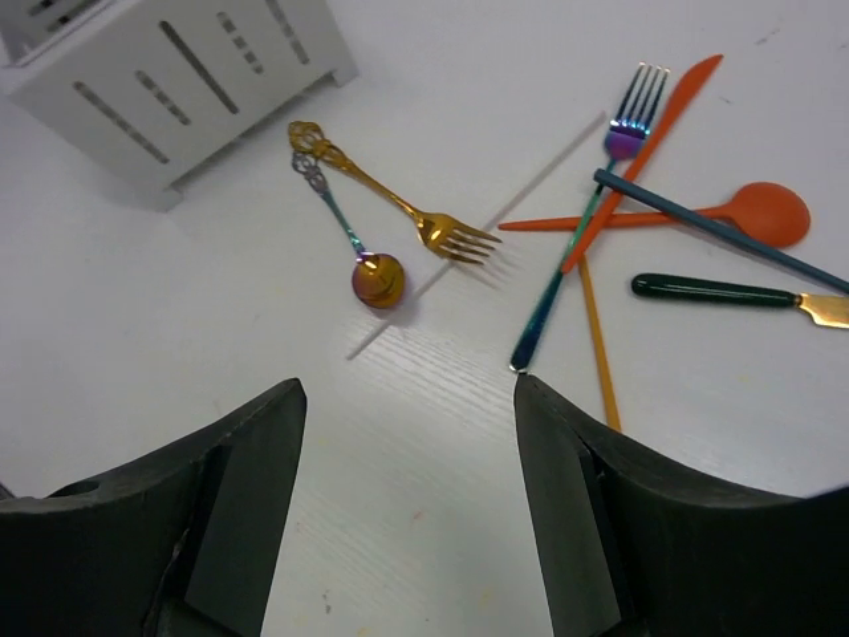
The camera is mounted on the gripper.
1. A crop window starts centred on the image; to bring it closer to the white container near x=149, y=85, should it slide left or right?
left
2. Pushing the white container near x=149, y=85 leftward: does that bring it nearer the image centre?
no
